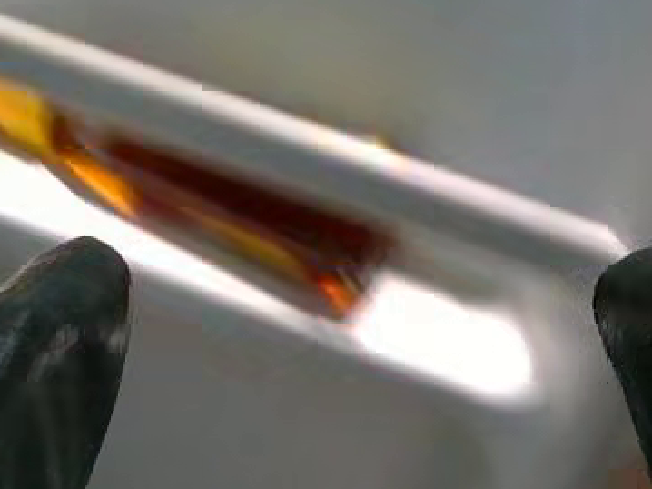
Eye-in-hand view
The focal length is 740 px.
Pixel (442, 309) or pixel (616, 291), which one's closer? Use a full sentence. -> Between pixel (616, 291) and pixel (442, 309), the one closer to the camera is pixel (616, 291).
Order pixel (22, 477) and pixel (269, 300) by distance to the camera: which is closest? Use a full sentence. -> Of pixel (269, 300) and pixel (22, 477), the one nearer the lens is pixel (22, 477).
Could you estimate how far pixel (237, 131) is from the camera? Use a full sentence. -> In camera coordinates, pixel (237, 131) has a depth of 18.0 centimetres.
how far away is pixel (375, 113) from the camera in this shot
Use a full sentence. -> Relative to the camera, pixel (375, 113) sits at a depth of 22.9 centimetres.
